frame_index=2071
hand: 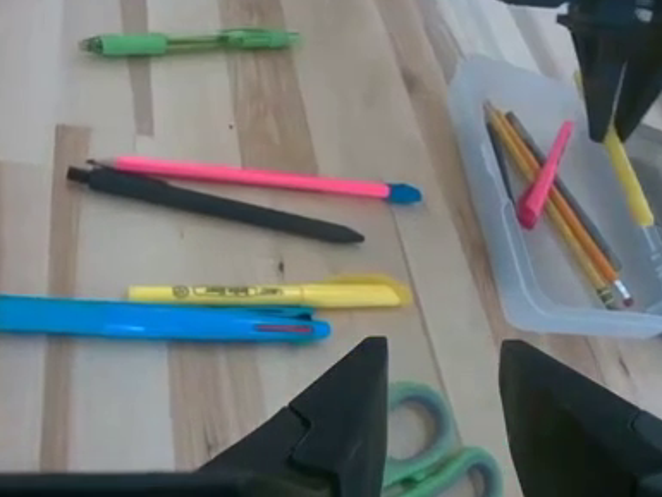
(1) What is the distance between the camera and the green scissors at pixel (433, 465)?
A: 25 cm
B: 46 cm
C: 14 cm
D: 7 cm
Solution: A
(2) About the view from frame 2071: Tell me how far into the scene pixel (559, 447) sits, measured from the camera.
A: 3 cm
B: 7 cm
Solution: B
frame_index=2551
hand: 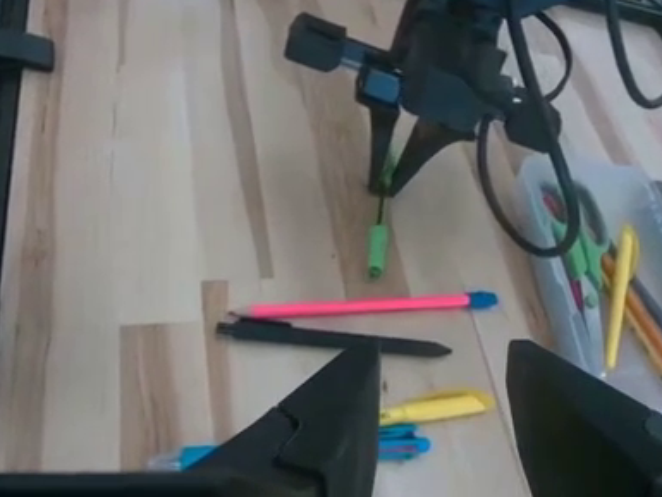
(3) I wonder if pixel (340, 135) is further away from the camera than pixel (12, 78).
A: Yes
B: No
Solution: A
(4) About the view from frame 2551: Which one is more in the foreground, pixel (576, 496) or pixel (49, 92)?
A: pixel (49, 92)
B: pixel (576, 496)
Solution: B
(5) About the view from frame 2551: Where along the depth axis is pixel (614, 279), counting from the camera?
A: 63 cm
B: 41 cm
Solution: B
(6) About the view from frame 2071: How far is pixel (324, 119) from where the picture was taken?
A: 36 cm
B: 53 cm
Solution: A
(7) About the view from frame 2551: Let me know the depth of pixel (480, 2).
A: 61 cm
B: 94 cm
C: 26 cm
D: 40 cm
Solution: C
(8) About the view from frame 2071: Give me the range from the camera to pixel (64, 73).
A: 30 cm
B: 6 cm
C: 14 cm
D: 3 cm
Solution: A
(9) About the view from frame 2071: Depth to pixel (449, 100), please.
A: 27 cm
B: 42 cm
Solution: B
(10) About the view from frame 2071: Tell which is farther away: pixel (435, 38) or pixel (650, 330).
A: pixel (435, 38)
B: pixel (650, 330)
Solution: A
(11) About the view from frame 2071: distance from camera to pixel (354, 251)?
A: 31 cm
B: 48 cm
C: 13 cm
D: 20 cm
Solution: A
